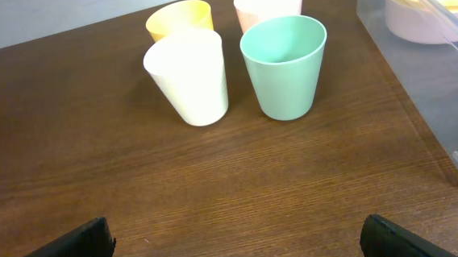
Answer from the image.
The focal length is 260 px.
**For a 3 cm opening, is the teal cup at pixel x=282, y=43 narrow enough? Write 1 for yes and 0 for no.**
0

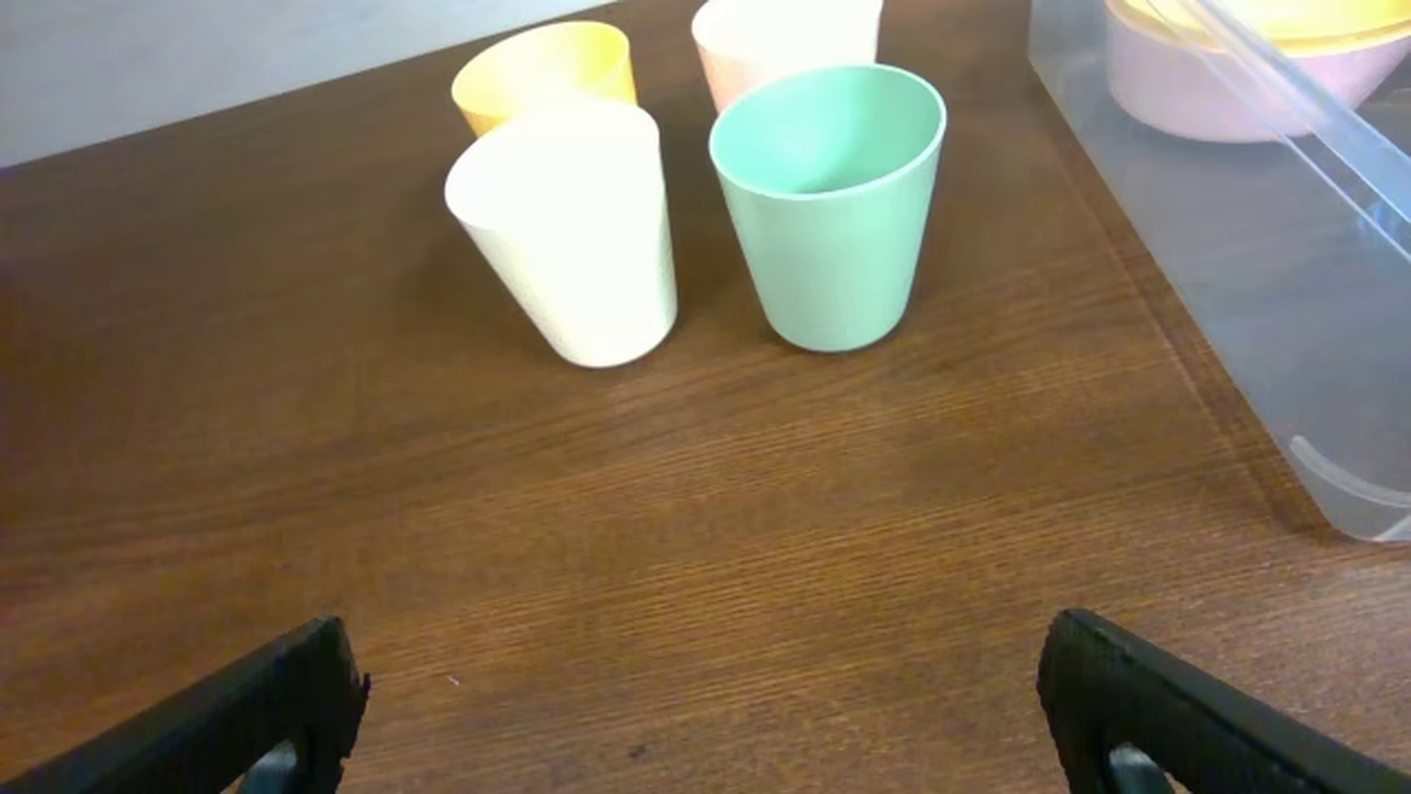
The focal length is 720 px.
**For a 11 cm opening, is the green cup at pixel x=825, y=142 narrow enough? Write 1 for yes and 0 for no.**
1

